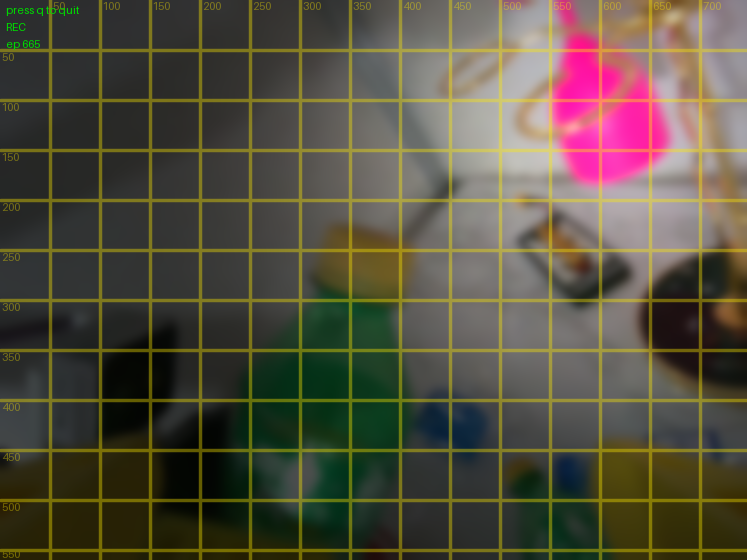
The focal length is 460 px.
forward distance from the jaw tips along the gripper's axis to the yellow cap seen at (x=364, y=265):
0.059 m.
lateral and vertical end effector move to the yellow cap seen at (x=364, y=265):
Left: 0.004 m, up: 0.019 m.
